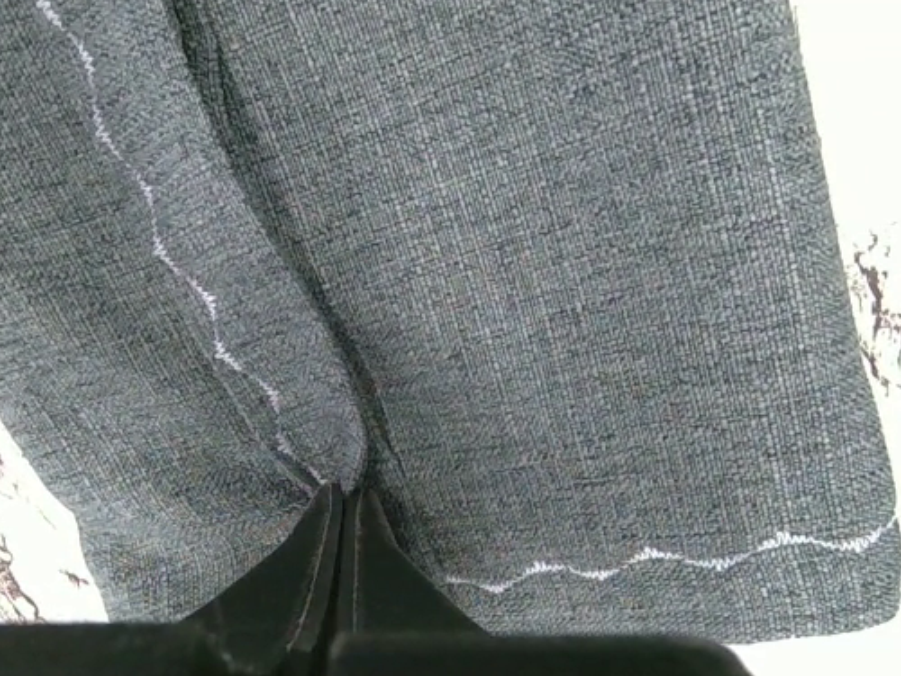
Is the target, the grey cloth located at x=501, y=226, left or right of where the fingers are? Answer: right
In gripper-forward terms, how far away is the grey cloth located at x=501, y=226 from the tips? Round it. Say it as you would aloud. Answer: one inch
